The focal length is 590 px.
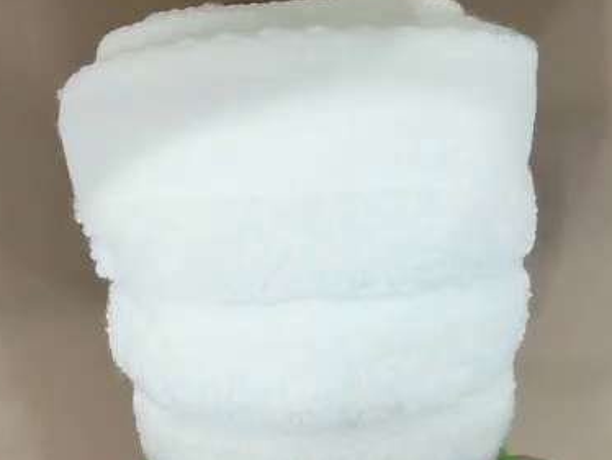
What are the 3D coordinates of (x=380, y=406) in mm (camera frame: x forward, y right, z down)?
(82, 11, 25)

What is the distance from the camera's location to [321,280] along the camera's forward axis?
0.078 m

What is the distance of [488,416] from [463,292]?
24 millimetres

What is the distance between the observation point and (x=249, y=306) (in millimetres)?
80

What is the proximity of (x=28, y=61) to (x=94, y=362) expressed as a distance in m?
0.081

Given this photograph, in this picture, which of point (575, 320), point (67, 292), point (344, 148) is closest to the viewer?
point (344, 148)

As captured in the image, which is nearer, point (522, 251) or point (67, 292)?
point (522, 251)

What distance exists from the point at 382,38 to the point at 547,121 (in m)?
0.095

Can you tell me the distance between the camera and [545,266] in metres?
0.164

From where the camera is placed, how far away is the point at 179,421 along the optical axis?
87 millimetres

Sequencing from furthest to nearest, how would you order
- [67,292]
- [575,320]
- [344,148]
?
1. [575,320]
2. [67,292]
3. [344,148]

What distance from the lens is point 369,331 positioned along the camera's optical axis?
3.15 inches

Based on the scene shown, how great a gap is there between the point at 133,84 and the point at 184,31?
1.2 cm

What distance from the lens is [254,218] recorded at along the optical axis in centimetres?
7.7

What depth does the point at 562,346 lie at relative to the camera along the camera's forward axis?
0.563 feet

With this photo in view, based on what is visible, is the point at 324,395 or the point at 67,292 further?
the point at 67,292

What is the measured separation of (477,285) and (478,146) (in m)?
0.020

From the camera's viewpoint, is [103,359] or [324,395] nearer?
[324,395]

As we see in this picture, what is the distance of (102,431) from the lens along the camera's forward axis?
0.159 meters

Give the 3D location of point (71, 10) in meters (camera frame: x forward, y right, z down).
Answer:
(0.130, -0.057, -0.053)

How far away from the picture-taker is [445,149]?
0.254 feet

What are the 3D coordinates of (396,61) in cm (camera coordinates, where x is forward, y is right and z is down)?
(7.5, 1.2, -2.2)

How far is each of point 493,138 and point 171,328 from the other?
0.053 metres
